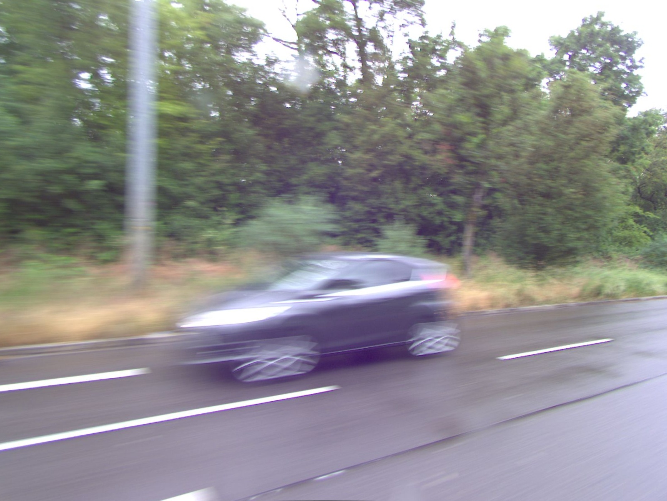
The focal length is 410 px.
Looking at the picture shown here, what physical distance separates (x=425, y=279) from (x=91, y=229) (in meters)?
11.4

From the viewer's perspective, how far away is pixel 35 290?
704 centimetres

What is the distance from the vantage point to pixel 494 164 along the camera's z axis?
12.7 m

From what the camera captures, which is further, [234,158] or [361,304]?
[234,158]

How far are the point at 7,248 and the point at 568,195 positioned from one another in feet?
55.4

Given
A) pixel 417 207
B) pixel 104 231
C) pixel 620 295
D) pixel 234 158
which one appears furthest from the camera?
pixel 417 207

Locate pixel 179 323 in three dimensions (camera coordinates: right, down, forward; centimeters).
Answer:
(-261, 118, 690)

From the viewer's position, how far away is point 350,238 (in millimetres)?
18560

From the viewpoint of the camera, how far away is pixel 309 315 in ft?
16.0

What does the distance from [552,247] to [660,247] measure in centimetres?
1006

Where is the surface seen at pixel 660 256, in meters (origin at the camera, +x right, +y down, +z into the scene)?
(15.28, 0.28, 19.40)

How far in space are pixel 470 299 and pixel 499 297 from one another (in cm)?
513

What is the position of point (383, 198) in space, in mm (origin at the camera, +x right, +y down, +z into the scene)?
(2276, -2259, 18793)

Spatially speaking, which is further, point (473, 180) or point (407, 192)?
point (407, 192)

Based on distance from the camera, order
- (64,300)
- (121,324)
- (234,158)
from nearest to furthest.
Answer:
1. (121,324)
2. (64,300)
3. (234,158)

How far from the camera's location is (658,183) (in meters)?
42.8

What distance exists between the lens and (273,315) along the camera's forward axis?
16.4ft

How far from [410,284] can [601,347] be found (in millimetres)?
3337

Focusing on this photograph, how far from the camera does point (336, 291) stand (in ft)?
17.0

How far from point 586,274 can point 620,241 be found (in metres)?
22.8

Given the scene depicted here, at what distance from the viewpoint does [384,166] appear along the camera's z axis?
18139 mm

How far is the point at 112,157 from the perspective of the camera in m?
12.6
